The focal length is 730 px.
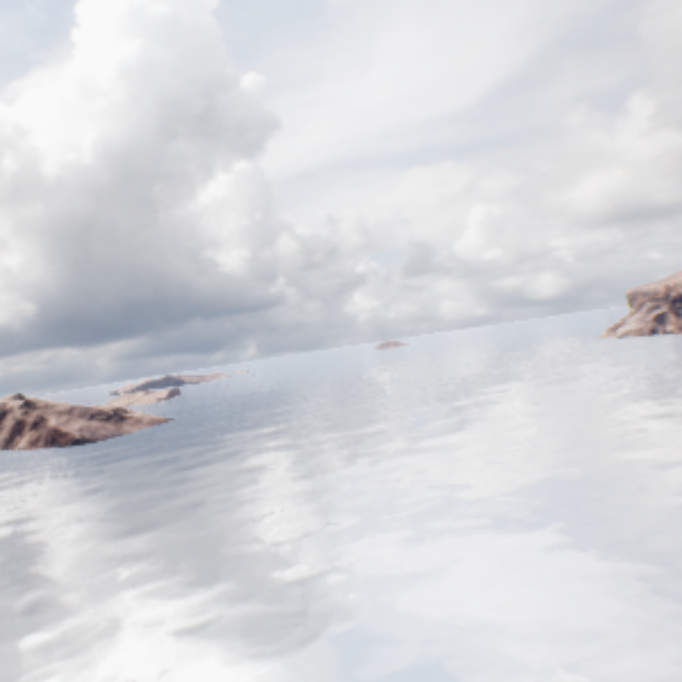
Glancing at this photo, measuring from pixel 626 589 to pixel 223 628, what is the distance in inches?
732

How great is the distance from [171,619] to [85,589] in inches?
372

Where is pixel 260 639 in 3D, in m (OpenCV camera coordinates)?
(-4.02, 14.00, 33.82)

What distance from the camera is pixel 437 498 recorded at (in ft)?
186

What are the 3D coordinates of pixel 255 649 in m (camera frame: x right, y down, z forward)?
(-4.11, 14.03, 32.85)

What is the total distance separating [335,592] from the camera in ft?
129

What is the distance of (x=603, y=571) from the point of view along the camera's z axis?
3878cm

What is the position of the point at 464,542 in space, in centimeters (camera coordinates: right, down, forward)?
(677, 1206, 4558)

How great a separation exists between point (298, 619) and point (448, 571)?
915 centimetres

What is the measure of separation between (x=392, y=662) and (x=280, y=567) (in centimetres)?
1477

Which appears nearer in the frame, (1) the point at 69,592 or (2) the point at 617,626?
(2) the point at 617,626

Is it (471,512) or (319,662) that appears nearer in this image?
(319,662)

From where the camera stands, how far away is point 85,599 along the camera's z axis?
4175cm

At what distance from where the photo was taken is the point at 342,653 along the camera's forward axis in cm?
3180

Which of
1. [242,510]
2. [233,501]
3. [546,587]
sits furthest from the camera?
[233,501]

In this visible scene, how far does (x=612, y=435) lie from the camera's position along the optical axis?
73.3 meters

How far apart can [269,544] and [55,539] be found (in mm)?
20484

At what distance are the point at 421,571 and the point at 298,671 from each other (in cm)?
1234

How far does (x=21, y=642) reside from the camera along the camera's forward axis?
35859mm

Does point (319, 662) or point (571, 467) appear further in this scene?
point (571, 467)

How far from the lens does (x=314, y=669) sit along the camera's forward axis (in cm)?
3048

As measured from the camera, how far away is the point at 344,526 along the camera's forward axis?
51983mm

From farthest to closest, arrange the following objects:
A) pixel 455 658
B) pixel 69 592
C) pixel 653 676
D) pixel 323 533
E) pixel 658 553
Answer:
pixel 323 533
pixel 69 592
pixel 658 553
pixel 455 658
pixel 653 676
